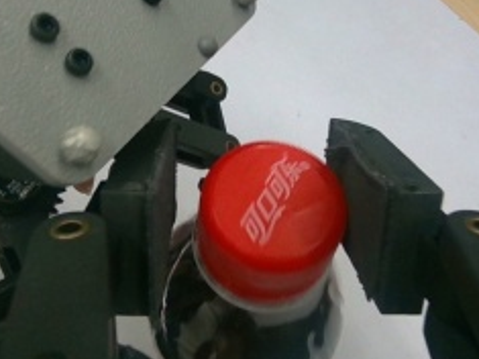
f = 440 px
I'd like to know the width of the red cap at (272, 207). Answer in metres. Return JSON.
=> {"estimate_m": 0.034}
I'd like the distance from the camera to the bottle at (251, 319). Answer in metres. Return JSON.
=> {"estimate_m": 0.114}
